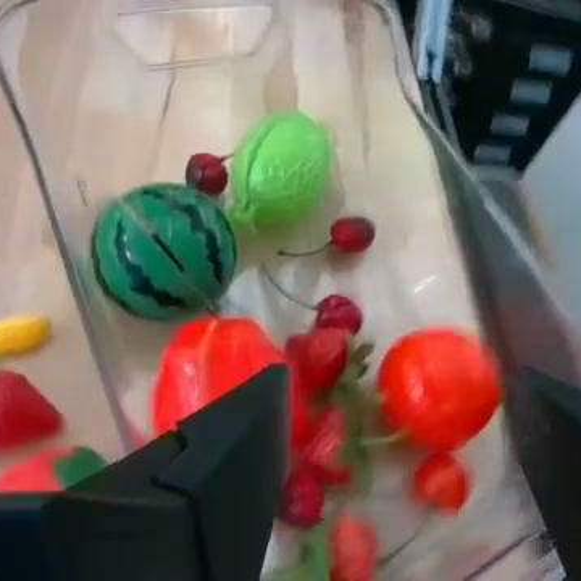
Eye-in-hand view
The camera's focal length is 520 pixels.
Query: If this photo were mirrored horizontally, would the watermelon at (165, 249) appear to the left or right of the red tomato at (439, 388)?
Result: right
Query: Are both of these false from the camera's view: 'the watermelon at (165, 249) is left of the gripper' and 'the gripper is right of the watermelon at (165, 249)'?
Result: no
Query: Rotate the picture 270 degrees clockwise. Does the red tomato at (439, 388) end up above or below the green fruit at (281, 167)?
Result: above
